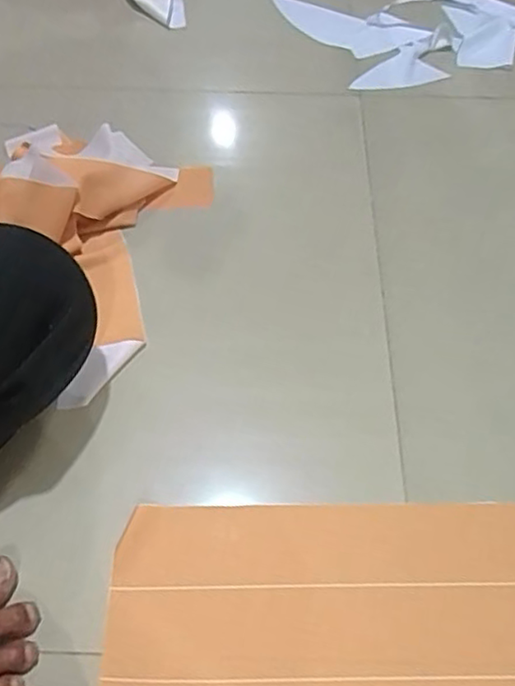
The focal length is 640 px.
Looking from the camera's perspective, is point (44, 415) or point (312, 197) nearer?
point (44, 415)

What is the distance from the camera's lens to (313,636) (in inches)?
18.26

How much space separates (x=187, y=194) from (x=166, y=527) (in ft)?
1.156

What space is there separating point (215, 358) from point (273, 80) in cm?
38.5

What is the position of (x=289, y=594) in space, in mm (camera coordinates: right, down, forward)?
(23, 184, 477)

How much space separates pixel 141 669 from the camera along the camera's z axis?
442mm

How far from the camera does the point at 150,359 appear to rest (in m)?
0.599

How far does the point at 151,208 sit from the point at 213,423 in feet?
0.785

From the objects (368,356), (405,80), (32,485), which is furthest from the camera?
(405,80)

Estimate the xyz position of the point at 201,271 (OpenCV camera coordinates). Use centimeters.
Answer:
(-5.7, -7.5, 65.5)

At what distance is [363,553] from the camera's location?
489 millimetres

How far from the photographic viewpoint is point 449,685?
44.9 centimetres

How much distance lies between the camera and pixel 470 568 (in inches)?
19.08

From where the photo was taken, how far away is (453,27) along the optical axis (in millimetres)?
801

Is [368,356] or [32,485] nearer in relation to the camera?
[32,485]

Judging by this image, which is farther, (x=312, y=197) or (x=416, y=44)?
(x=416, y=44)

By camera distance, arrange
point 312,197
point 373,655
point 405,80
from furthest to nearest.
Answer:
point 405,80 > point 312,197 > point 373,655

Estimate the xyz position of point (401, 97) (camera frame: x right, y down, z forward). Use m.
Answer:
(0.173, -0.295, 0.758)

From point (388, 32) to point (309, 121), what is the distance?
0.184 meters

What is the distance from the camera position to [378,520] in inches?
19.60

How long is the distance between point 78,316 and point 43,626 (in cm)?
22.1

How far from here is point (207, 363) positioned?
604 mm

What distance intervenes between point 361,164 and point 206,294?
24.1cm
